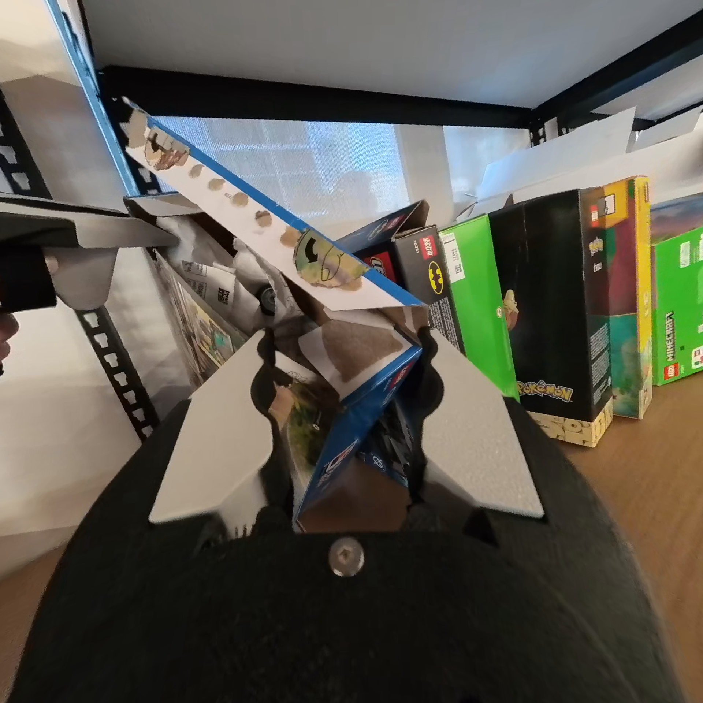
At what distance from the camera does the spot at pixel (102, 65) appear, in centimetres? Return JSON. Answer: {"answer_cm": 39.3}
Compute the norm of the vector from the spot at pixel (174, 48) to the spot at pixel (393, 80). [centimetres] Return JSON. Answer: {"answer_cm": 41.8}
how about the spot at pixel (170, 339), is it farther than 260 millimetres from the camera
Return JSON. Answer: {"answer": true}
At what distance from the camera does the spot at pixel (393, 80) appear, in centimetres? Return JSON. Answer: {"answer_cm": 61.2}
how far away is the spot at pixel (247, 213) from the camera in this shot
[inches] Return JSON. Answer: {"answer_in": 6.1}
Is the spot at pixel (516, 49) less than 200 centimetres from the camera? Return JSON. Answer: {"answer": true}
